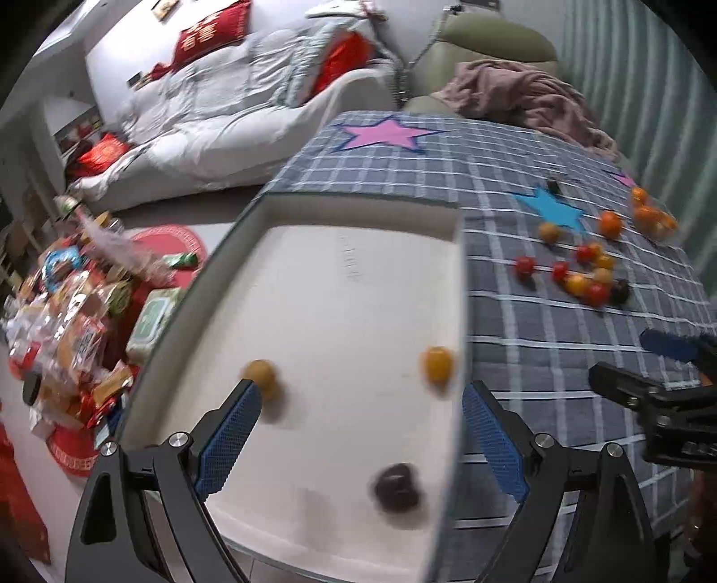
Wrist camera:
Tell me how far it is between the surface at <532, 265> and the surface at <197, 285>. (in mm) Leave out the unit. Answer: 283
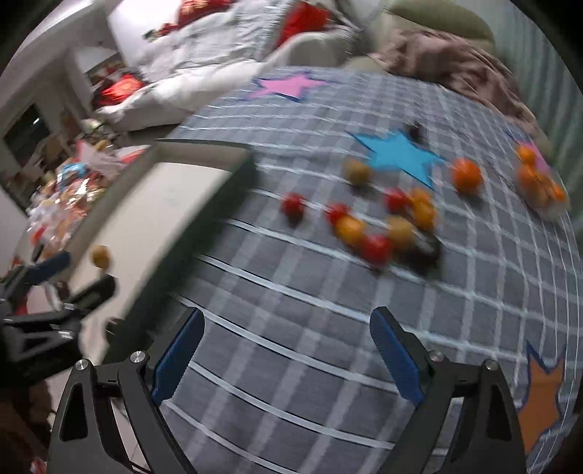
Tell me how far it is between the surface at <207, 149> and the surface at <247, 413>. (in mm) Leave out the unit. Answer: 281
